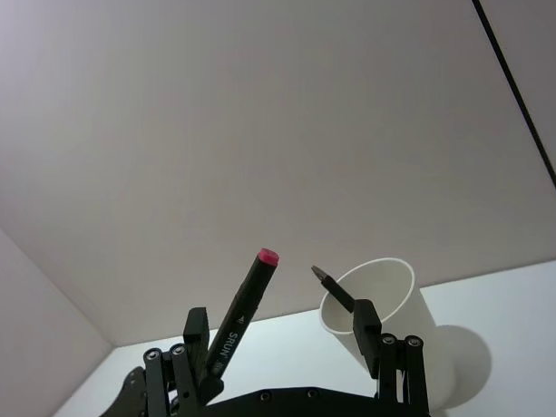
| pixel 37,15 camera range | 44.3 centimeters |
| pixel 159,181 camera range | 52.1 centimeters |
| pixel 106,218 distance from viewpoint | 61.7 centimeters |
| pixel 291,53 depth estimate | 35.2 centimeters |
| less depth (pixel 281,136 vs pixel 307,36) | pixel 307,36 |
